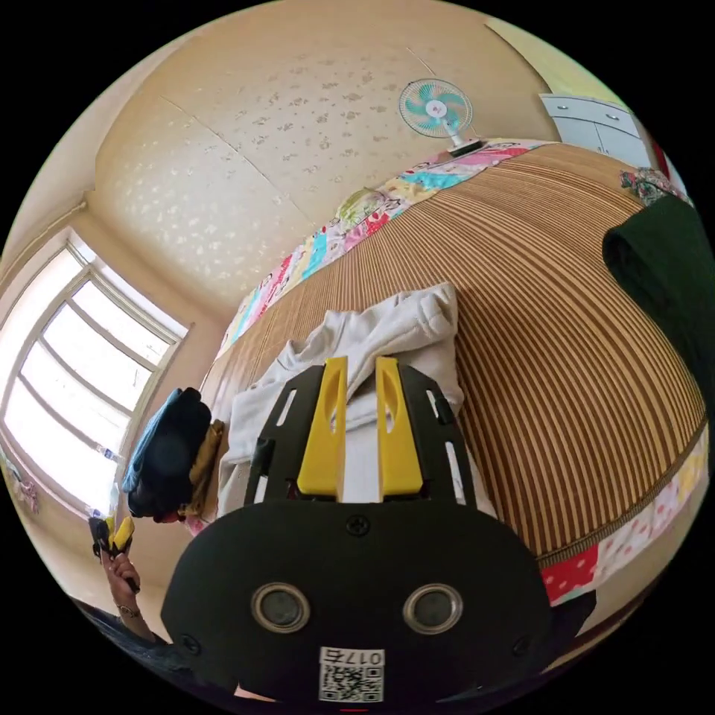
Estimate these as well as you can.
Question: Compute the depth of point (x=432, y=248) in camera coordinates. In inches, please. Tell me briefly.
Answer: Depth: 16.0in.

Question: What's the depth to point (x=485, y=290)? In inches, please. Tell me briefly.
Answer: 10.4in.

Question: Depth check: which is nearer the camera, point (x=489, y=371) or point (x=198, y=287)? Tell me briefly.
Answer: Point (x=489, y=371), I think.

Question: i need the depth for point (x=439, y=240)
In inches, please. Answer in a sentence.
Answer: I'd say 16.0in.

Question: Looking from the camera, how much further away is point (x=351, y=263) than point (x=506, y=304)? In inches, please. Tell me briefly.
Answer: Estimated 15.9in.

